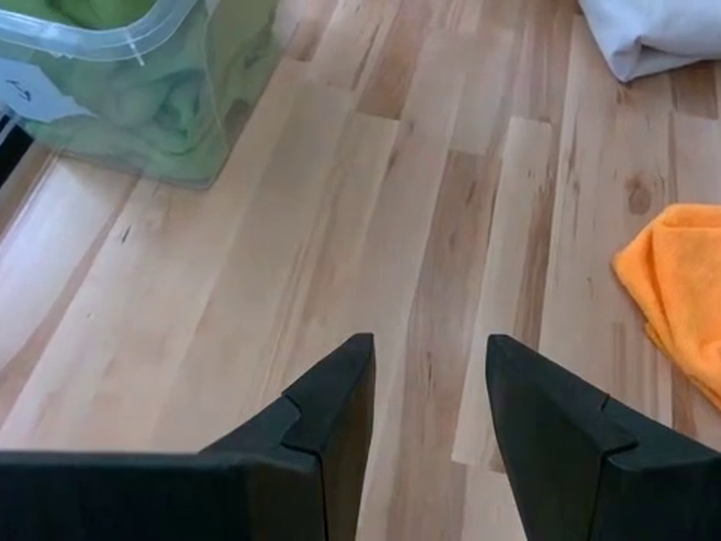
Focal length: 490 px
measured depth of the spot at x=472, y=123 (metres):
0.399
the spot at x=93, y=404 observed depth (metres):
0.308
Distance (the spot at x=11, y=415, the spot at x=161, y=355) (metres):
0.092
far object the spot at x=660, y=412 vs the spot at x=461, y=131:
spot at x=461, y=131
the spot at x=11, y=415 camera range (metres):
0.307
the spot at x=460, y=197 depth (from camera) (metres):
0.368
